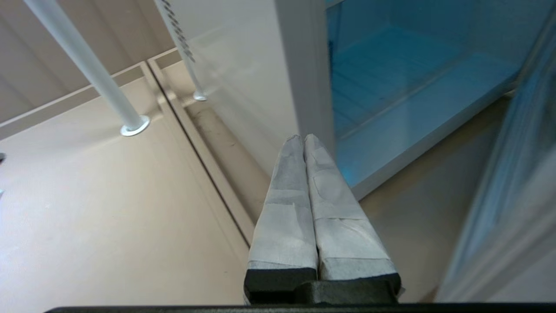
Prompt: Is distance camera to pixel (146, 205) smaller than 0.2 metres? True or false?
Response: false

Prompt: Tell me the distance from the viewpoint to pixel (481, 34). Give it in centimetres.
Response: 39.5 centimetres

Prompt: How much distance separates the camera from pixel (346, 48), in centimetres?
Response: 49.0 centimetres

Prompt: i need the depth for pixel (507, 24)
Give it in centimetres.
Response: 36.4 centimetres

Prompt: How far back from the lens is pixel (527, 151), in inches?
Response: 14.1 inches

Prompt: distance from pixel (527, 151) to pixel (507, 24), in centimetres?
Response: 16.5 centimetres

